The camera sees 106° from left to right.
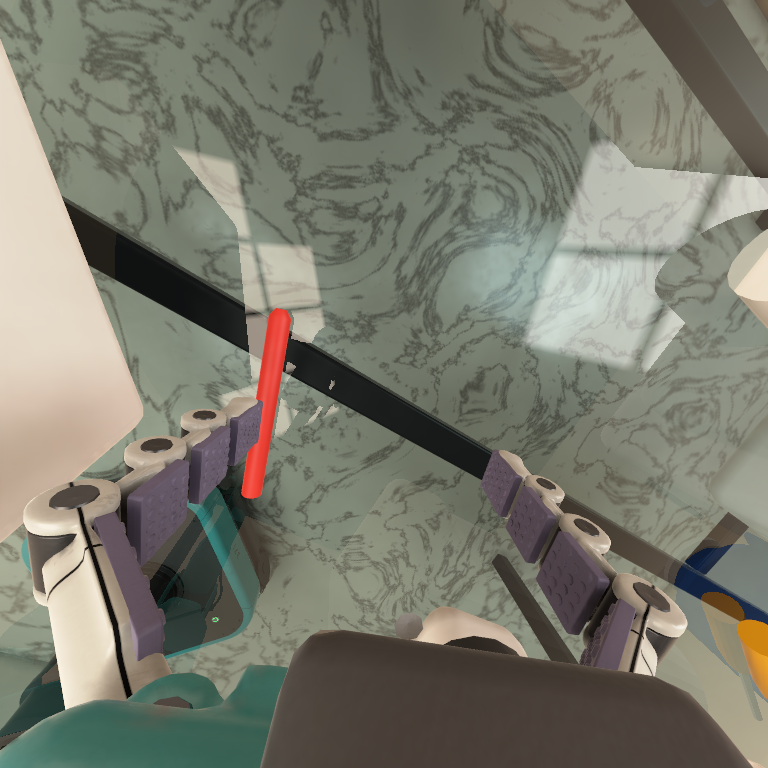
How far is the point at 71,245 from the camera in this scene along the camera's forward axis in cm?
16.3

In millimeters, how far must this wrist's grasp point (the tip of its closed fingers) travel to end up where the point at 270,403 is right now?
115

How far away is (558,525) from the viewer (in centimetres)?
10.4

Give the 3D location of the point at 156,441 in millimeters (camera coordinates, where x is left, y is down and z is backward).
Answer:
(70, 18, -89)

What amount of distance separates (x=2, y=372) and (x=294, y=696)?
0.641 feet

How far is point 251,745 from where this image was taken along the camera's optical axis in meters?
0.028

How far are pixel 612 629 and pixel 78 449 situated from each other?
0.785 ft

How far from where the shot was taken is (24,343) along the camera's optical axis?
0.135 meters

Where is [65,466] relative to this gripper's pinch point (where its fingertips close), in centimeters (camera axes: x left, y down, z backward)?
(16.3, 1.2, -0.4)

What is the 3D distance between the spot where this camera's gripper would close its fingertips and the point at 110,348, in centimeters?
18.4

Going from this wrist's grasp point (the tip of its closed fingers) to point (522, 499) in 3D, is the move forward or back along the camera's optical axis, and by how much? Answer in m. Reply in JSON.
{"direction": "back", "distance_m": 0.029}

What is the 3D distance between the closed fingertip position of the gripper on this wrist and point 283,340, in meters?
0.117

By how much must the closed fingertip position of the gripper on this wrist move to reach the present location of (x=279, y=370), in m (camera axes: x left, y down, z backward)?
(0.076, -0.041, -0.074)

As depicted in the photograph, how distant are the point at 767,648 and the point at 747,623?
0.029 metres

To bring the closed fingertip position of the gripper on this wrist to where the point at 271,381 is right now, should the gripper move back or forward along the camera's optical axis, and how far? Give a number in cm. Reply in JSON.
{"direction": "forward", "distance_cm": 7.2}

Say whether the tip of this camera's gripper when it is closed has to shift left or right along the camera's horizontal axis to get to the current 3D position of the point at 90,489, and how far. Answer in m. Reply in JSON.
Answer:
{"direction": "left", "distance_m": 0.065}

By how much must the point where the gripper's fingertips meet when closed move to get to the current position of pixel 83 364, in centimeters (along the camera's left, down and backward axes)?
(16.8, -4.2, -1.9)

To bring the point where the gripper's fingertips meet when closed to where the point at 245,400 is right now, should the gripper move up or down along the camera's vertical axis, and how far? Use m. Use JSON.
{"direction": "up", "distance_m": 0.023}

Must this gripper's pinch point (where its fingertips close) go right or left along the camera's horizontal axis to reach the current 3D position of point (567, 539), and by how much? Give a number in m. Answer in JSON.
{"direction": "right", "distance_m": 0.062}

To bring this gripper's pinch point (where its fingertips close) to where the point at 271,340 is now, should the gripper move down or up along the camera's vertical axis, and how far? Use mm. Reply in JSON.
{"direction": "up", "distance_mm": 63}
